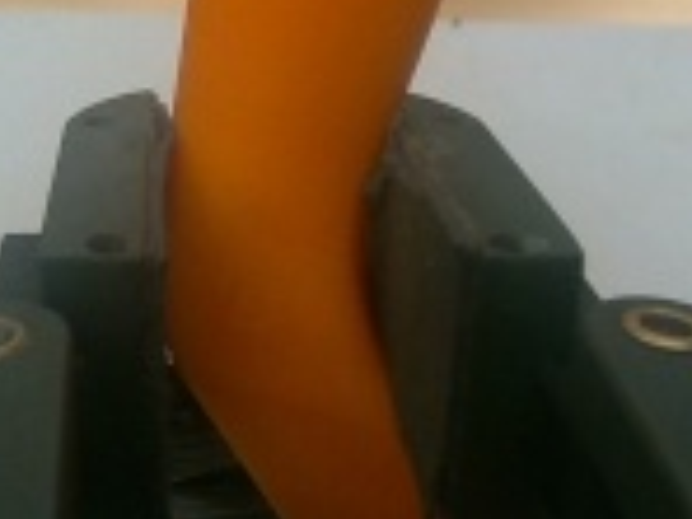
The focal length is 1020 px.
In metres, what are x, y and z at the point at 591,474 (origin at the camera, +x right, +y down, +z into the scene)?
(0.017, 0.015, 0.076)

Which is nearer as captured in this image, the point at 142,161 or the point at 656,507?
the point at 656,507

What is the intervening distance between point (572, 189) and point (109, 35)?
7.79 inches

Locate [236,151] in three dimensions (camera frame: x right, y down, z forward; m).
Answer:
(-0.010, -0.009, 0.089)

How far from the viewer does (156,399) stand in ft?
0.259

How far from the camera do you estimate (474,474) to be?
8.5 centimetres

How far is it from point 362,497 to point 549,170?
0.223m

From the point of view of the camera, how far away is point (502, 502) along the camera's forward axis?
0.086 m

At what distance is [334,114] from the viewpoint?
0.087 m

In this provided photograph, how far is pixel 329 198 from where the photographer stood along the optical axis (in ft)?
0.300

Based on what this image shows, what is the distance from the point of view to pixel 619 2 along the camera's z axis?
41.9 cm

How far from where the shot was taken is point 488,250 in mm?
76

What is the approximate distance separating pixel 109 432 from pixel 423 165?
3.4 cm

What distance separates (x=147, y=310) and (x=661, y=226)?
239mm

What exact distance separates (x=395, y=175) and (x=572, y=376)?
0.024 m

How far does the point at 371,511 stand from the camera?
0.104 m

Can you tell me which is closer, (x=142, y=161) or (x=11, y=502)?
(x=11, y=502)

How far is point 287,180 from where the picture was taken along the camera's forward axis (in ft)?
0.294

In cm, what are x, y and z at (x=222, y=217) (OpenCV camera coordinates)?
(-1.1, -0.4, 9.2)
